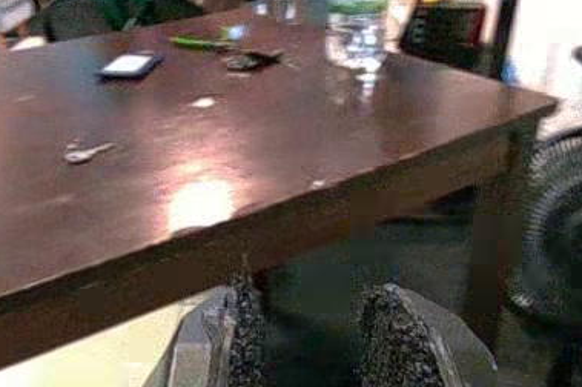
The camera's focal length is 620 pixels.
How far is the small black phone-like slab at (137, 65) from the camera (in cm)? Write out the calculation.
Actual size ≈ 7.7 cm
Edges: (101, 70), (158, 63)
Apparent size = √((158 - 101)² + (70 - 63)²) = 57 px
Distance = focal length × actual size / apparent size = 620 × 7.7 / 57 = 83.8 cm
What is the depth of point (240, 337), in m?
0.09
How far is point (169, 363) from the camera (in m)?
0.08
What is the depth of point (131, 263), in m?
0.42
